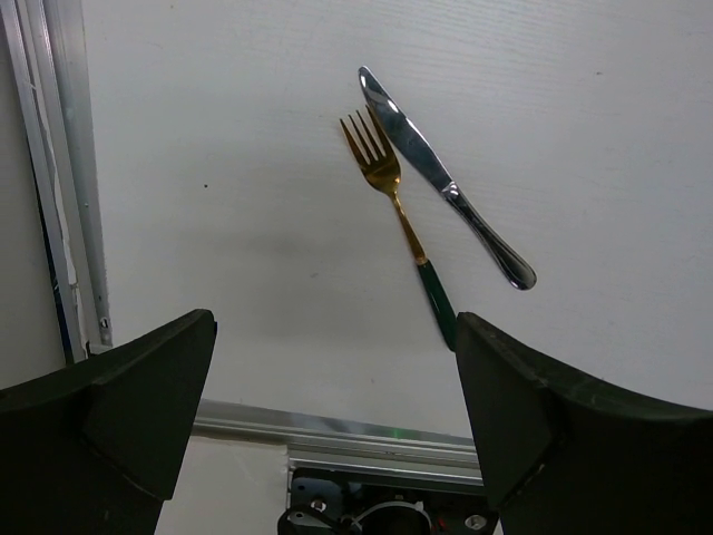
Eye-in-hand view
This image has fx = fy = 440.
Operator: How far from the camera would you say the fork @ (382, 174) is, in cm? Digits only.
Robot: 28.3
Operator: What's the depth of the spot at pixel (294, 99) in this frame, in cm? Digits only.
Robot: 26.8
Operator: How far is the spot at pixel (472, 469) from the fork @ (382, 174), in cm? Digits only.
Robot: 29.0
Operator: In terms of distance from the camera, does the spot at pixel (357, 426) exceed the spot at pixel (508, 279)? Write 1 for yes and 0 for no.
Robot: 1
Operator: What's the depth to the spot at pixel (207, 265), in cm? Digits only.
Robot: 31.9
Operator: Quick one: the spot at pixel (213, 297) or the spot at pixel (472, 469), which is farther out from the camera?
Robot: spot at pixel (472, 469)
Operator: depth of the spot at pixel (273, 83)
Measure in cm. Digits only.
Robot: 26.4
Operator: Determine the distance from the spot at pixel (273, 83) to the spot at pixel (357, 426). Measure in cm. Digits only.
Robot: 28.3
